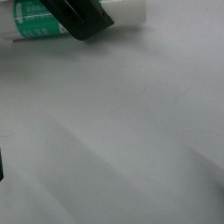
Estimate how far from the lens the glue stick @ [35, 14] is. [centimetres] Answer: 14.4
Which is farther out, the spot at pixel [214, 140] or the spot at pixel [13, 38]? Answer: spot at pixel [13, 38]
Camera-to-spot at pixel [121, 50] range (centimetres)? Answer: 15.4
